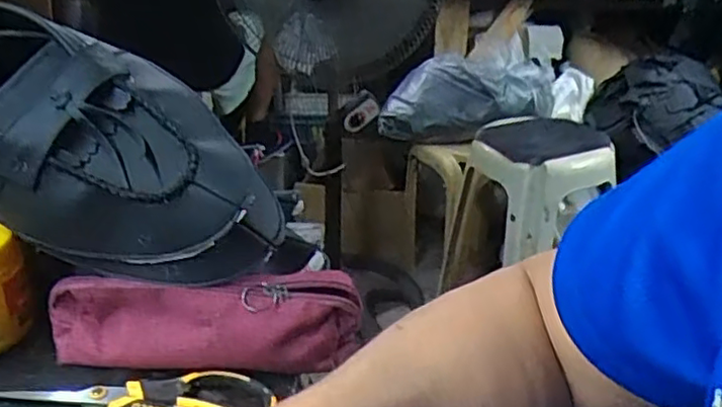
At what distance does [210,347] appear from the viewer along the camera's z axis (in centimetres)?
47.2

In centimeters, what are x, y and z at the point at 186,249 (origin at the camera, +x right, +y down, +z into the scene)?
(-12.2, 3.2, 46.2)

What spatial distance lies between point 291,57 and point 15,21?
98.6cm

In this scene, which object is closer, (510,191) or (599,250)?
(599,250)

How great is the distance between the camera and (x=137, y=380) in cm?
47.3

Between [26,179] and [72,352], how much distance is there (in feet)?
0.443

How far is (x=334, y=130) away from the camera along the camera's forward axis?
158.9 cm

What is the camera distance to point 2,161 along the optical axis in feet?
1.479

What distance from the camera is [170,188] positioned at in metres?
0.455

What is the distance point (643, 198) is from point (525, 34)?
1.557 metres

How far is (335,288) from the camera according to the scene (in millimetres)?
494

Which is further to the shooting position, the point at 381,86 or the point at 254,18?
the point at 254,18

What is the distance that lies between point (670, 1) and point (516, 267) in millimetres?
1502

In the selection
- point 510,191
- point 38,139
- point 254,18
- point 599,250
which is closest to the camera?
point 599,250

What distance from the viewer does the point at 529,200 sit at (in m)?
1.273

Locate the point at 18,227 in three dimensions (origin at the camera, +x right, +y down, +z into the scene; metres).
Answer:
(-0.247, 0.017, 0.471)

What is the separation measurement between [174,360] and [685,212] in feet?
1.168

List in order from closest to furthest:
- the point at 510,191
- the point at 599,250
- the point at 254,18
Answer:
1. the point at 599,250
2. the point at 510,191
3. the point at 254,18

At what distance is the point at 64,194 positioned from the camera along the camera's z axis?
0.451m

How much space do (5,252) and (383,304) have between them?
54.60 inches

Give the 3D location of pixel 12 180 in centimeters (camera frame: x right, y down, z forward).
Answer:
(-24.2, -1.6, 45.2)

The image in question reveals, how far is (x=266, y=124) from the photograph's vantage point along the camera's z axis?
230.4 centimetres

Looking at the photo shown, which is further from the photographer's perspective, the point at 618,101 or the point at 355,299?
the point at 618,101
